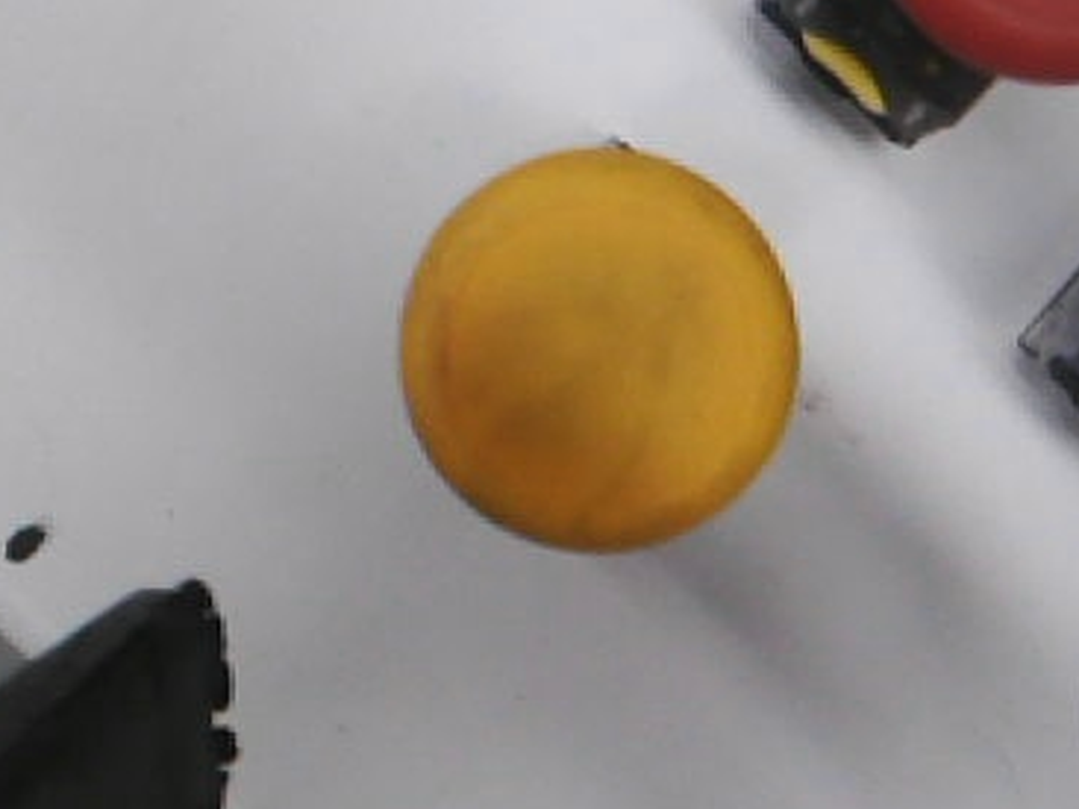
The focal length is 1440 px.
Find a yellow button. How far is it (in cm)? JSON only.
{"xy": [598, 330], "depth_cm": 13.5}
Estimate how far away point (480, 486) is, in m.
0.136
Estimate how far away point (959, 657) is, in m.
0.218
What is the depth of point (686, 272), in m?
0.135
